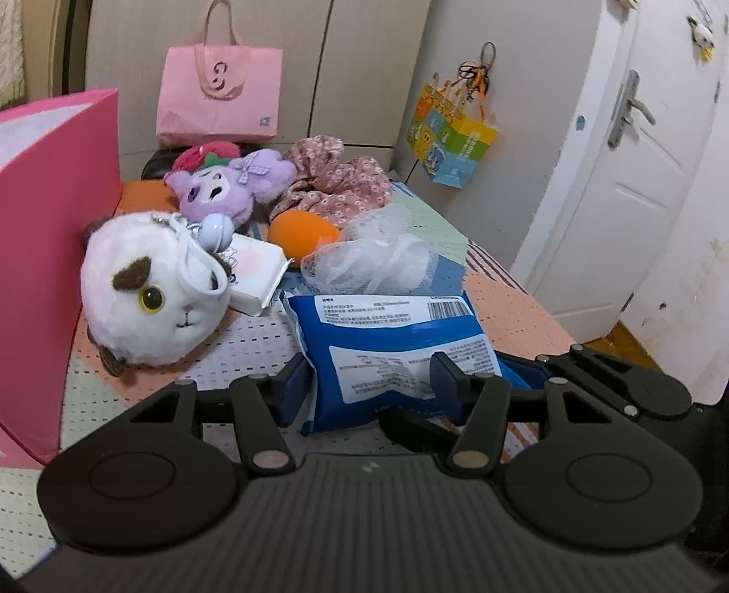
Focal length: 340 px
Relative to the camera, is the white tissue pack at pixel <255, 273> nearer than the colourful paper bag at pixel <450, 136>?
yes
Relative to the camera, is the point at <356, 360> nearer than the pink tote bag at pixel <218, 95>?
yes
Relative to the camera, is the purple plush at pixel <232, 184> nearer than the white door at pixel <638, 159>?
yes
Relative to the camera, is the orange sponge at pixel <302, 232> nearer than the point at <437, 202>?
yes
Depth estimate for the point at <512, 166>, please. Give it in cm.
72.6 centimetres
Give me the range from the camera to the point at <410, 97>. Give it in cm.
105.8 centimetres
